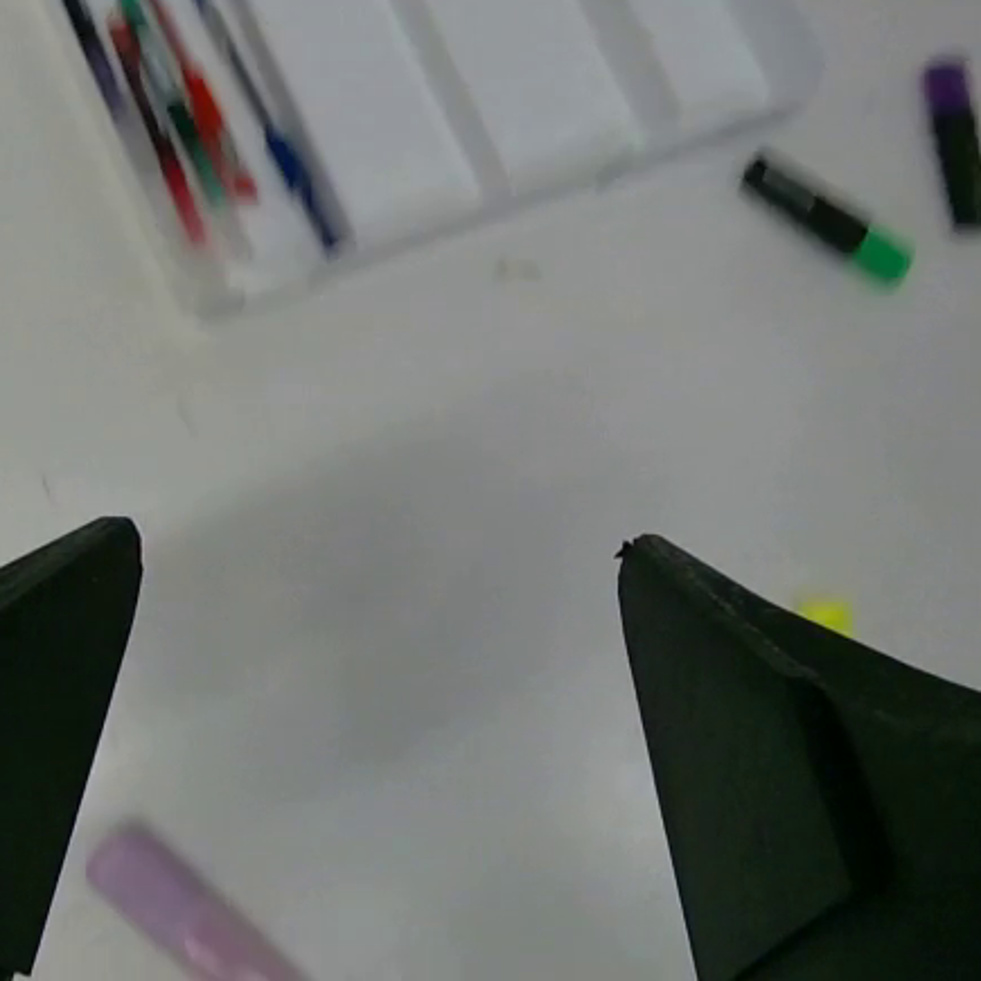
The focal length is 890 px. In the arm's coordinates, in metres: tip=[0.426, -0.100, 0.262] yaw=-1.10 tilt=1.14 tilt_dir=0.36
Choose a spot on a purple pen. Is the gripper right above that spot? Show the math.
Purple pen: pixel (156, 891)
Going straight down, the gripper lands at: (256, 620)
Offset right in the image ≈ -0.033 m
Offset up in the image ≈ -0.103 m
Image right, in the arm's axes = (cos(yaw), sin(yaw)) = (cos(-1.10), sin(-1.10)) = (0.454, -0.891)
Image up, in the arm's axes = (-sin(yaw), cos(yaw)) = (0.891, 0.454)
Move = offset right * image right + offset up * image up = -0.033 * (0.454, -0.891) + (-0.103) * (0.891, 0.454) = (-0.107, -0.017) m
Target = tip + move = (0.426, -0.100) + (-0.107, -0.017) = (0.319, -0.117) m
Length of the move = sqrt((-0.107)^2 + (-0.017)^2) = 0.108 m
Lined up (within 0.02 m)? 0.108 >= 0.02, so no
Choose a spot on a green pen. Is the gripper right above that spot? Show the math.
Green pen: pixel (168, 91)
Going straight down, the gripper lands at: (256, 620)
Offset right in the image ≈ -0.054 m
Offset up in the image ≈ 0.233 m
Image right, in the arm's axes = (cos(yaw), sin(yaw)) = (cos(-1.10), sin(-1.10)) = (0.454, -0.891)
Image up, in the arm's axes = (-sin(yaw), cos(yaw)) = (0.891, 0.454)
Move = offset right * image right + offset up * image up = -0.054 * (0.454, -0.891) + 0.233 * (0.891, 0.454) = (0.183, 0.154) m
Target = tip + move = (0.426, -0.100) + (0.183, 0.154) = (0.609, 0.054) m
Length of the move = sqrt(0.183^2 + 0.154^2) = 0.239 m
Lined up (within 0.02 m)? 0.239 >= 0.02, so no
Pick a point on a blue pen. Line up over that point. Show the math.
Blue pen: pixel (283, 147)
Going straight down, the gripper lands at: (256, 620)
Offset right in the image ≈ 0.000 m
Offset up in the image ≈ 0.216 m
Image right, in the arm's axes = (cos(yaw), sin(yaw)) = (cos(-1.10), sin(-1.10)) = (0.454, -0.891)
Image up, in the arm's axes = (-sin(yaw), cos(yaw)) = (0.891, 0.454)
Move = offset right * image right + offset up * image up = 0.000 * (0.454, -0.891) + 0.216 * (0.891, 0.454) = (0.192, 0.098) m
Target = tip + move = (0.426, -0.100) + (0.192, 0.098) = (0.618, -0.002) m
Length of the move = sqrt(0.192^2 + 0.098^2) = 0.216 m
Lined up already (within 0.02 m)? 0.216 >= 0.02, so no
